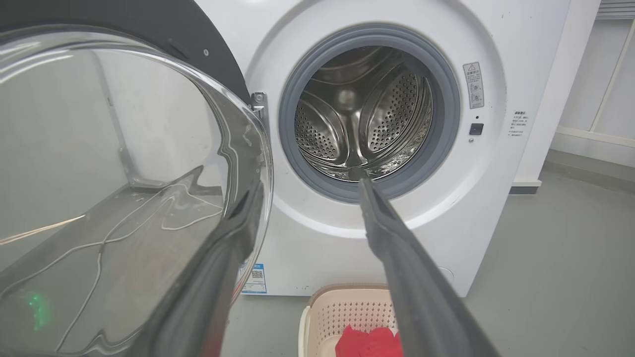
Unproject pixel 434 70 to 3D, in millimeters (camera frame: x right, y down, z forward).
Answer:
(207, -178, 418)

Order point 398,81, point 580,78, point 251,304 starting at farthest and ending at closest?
point 580,78, point 398,81, point 251,304

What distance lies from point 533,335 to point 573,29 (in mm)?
1099

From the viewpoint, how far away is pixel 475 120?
453mm

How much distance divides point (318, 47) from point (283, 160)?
22.1 cm

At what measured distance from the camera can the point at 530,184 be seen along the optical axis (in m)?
1.142

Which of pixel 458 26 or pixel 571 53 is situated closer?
pixel 458 26

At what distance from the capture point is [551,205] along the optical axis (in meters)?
1.065

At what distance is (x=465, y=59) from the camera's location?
40.8 centimetres

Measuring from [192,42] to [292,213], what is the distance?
37.1 cm

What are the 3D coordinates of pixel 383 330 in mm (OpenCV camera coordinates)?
(152, 353, 534)

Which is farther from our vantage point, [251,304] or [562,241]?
[562,241]

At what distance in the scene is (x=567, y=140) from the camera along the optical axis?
1.486m

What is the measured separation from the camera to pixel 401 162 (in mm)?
543

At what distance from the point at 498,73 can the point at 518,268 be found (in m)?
0.686

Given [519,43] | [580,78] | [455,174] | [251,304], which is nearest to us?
[519,43]

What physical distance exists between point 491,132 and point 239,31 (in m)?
0.488

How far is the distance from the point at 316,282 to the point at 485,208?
43.1 cm

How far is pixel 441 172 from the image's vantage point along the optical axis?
19.73 inches

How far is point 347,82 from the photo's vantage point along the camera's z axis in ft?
2.595

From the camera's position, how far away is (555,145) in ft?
4.982

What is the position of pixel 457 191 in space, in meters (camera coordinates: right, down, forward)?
(0.299, 0.041, 0.509)

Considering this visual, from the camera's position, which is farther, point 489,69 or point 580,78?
point 580,78
